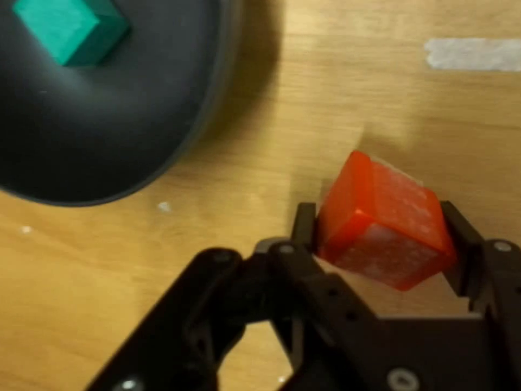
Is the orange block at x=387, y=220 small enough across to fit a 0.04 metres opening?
No.
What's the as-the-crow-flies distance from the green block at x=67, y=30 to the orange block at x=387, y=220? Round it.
About 0.17 metres.
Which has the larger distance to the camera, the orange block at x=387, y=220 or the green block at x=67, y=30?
The green block.
